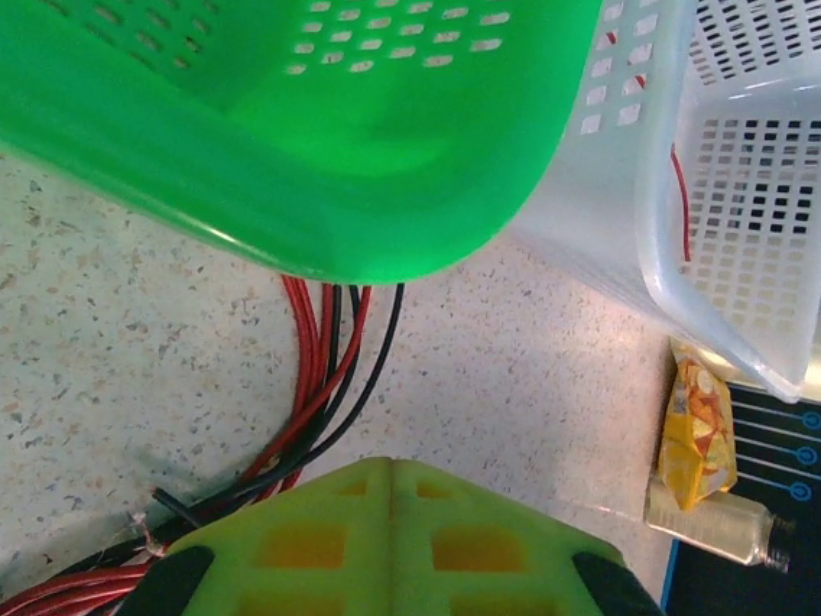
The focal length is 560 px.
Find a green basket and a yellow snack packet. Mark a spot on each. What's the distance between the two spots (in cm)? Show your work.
Green basket: at (336, 107), depth ≈ 15.0 cm
Yellow snack packet: at (698, 450), depth ≈ 46.6 cm
Gap across the image ≈ 33.3 cm
Depth gap = 46.6 - 15.0 = 31.6 cm
Straight-line distance = sqrt(gap across the image^2 + depth gap^2) = sqrt(33.3^2 + 31.6^2) = 45.9 cm
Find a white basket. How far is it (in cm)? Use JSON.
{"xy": [724, 25], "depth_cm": 38.4}
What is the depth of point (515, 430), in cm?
32.1
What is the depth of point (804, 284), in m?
0.396
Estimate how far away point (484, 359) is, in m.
0.292
